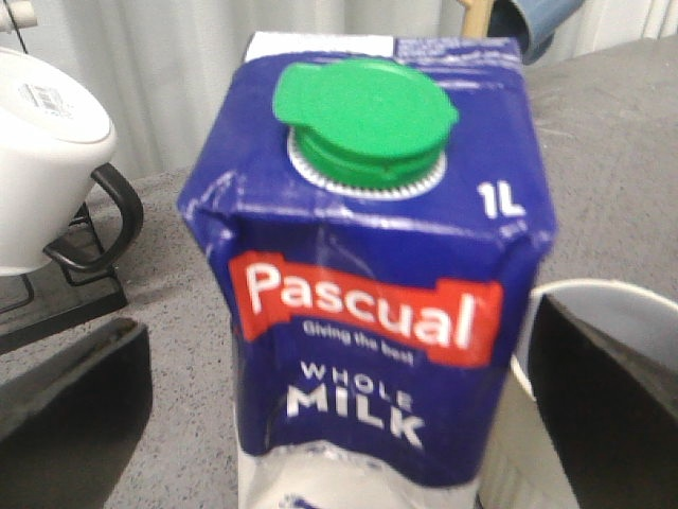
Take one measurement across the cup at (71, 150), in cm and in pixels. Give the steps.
Physical size ≈ 10.7 cm
Edges: (71, 79), (71, 268)
Apparent size = 268 - 79 = 189 px
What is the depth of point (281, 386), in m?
0.11
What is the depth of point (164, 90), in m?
0.49
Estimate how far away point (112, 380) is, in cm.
8.1
